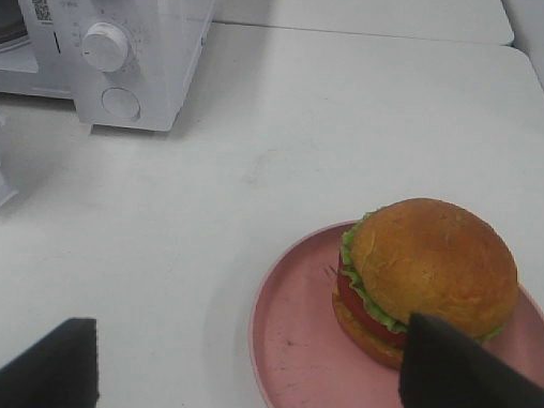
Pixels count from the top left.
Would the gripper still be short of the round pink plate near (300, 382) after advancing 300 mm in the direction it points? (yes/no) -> No
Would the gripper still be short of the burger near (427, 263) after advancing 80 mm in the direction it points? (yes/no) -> Yes
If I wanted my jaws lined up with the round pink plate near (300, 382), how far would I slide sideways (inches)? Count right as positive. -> 1.5
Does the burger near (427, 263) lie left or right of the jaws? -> right
